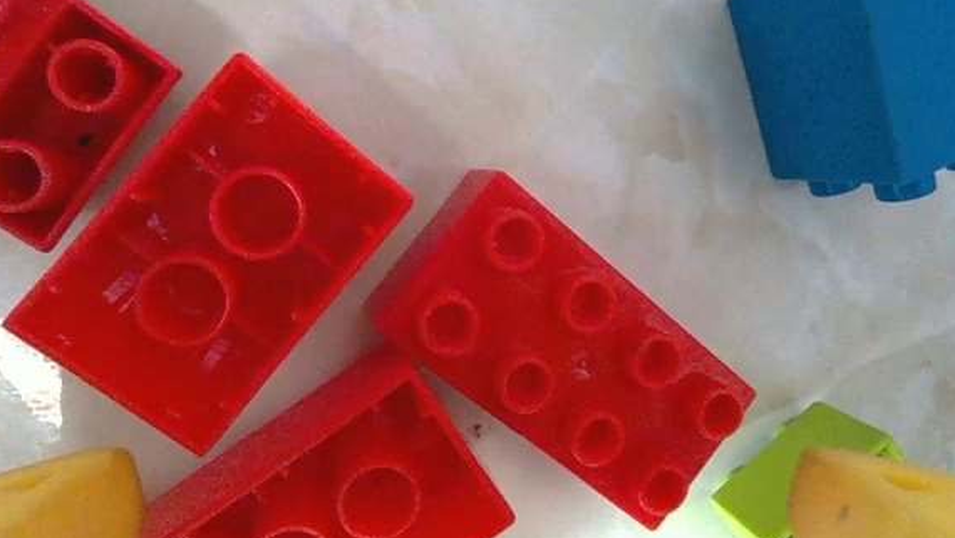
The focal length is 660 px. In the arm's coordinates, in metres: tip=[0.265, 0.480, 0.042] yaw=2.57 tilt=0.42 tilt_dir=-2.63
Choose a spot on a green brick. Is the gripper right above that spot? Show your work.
Green brick: pixel (753, 498)
Spot straight below the gripper: (452, 448)
Offset right in the image: about 0.063 m
Offset up in the image: about -0.020 m
Image right, in the arm's axes = (cos(yaw), sin(yaw)) = (cos(2.57), sin(2.57)) = (-0.841, 0.541)
Image up, in the arm's axes = (-sin(yaw), cos(yaw)) = (-0.541, -0.841)
Move = offset right * image right + offset up * image up = 0.063 * (-0.841, 0.541) + (-0.020) * (-0.541, -0.841) = (-0.042, 0.051) m
New position = tip + move = (0.265, 0.480) + (-0.042, 0.051) = (0.223, 0.531) m
Length of the move = sqrt((-0.042)^2 + 0.051^2) = 0.066 m
Lined up (within 0.02 m)? 0.066 >= 0.02, so no
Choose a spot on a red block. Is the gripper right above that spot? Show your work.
Red block: pixel (46, 91)
Spot straight below the gripper: (452, 448)
Offset right in the image: about -0.057 m
Offset up in the image: about 0.055 m
Image right, in the arm's axes = (cos(yaw), sin(yaw)) = (cos(2.57), sin(2.57)) = (-0.841, 0.541)
Image up, in the arm's axes = (-sin(yaw), cos(yaw)) = (-0.541, -0.841)
Move = offset right * image right + offset up * image up = -0.057 * (-0.841, 0.541) + 0.055 * (-0.541, -0.841) = (0.018, -0.077) m
New position = tip + move = (0.265, 0.480) + (0.018, -0.077) = (0.283, 0.403) m
Length of the move = sqrt(0.018^2 + (-0.077)^2) = 0.079 m
Lined up (within 0.02 m)? 0.079 >= 0.02, so no
